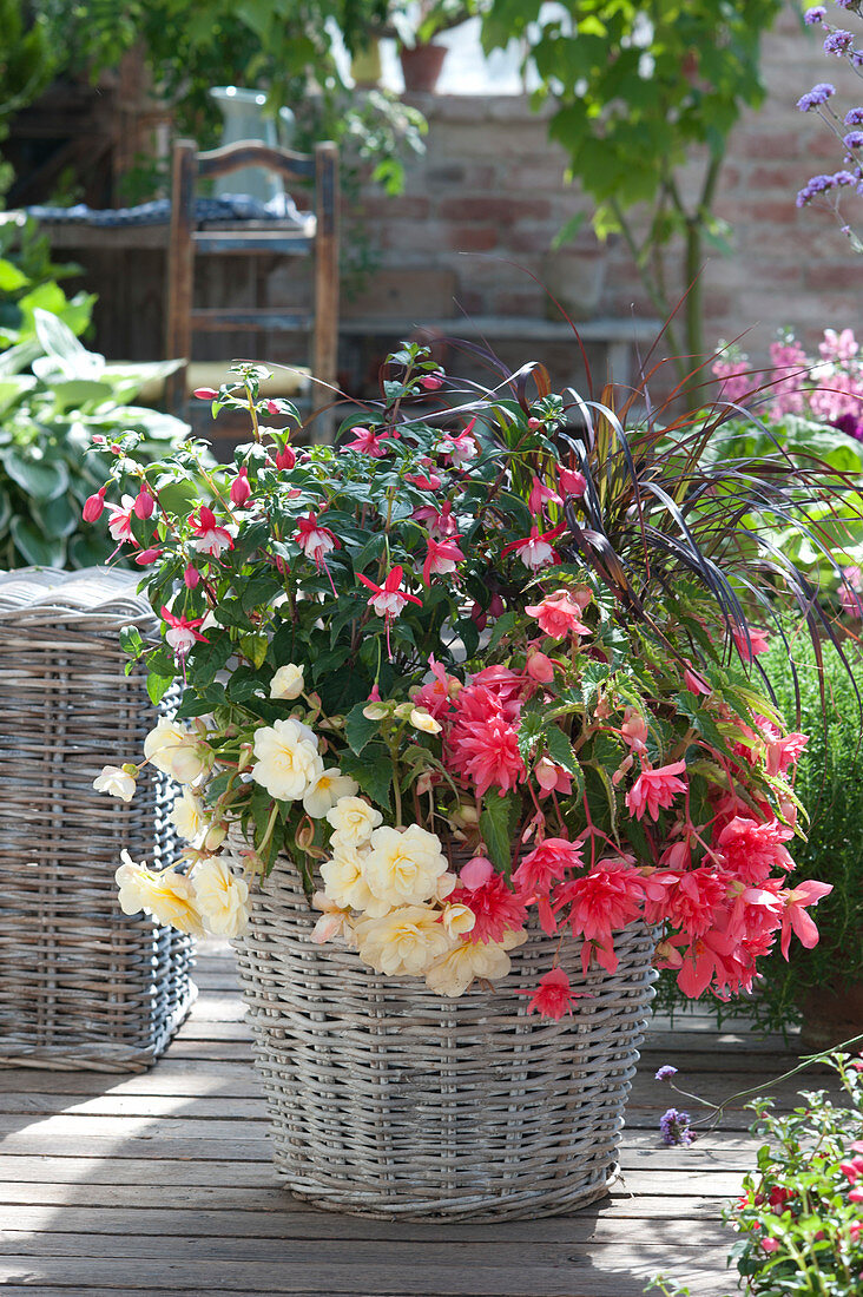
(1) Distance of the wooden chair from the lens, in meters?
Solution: 4.60 metres.
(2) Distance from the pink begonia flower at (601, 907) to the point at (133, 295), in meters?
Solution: 3.99 metres.
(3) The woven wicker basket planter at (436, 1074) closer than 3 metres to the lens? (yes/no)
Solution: Yes.
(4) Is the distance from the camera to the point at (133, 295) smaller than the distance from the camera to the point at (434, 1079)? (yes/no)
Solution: No.
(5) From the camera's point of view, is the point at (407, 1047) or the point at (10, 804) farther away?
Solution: The point at (10, 804).
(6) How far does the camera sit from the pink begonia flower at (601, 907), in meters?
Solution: 1.90 metres.
